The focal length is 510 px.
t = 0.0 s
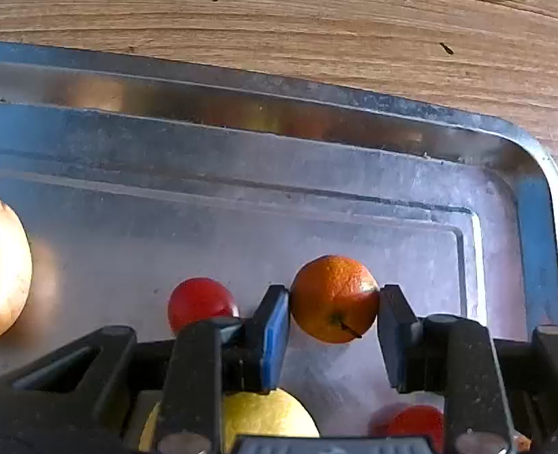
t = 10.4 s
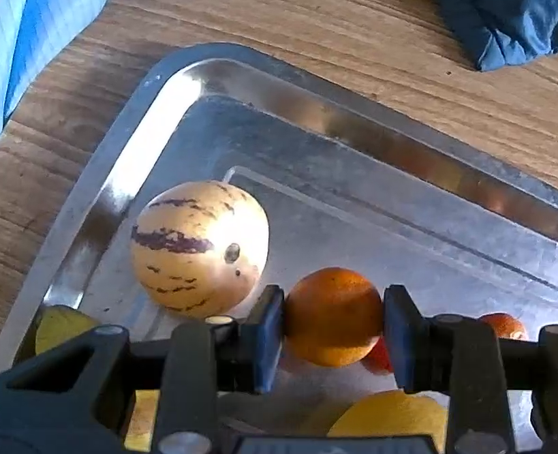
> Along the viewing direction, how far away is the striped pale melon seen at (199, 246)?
164 mm
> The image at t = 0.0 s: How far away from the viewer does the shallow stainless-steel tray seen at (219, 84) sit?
194 mm
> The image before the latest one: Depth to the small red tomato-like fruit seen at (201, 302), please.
165 mm
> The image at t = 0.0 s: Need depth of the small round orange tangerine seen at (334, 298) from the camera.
139 mm
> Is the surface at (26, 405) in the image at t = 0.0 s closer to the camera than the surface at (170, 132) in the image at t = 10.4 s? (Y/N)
Y
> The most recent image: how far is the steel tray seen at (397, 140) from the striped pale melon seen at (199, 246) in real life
108 mm
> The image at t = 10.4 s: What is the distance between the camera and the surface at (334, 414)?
194 mm
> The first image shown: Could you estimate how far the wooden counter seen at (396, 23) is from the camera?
239 mm
